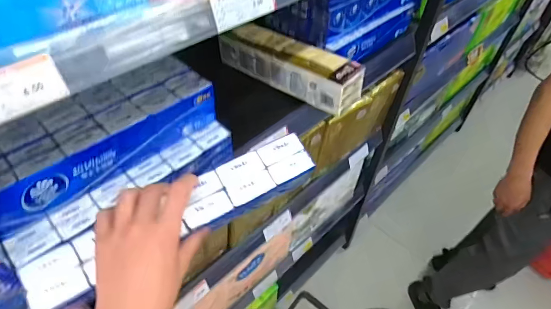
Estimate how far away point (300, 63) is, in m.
0.688
